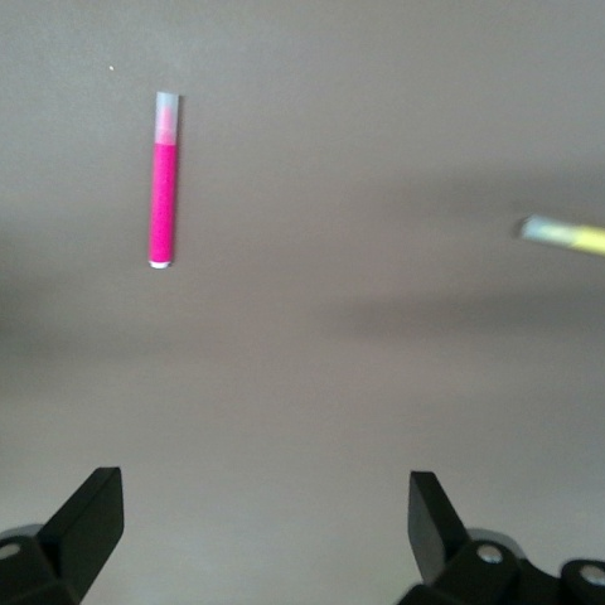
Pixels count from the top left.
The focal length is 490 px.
> Please say distance from gripper finger tip until the magenta pen. Report lengths in meters. Roughly is fine. Answer in a sentence.
The gap is 0.28m.
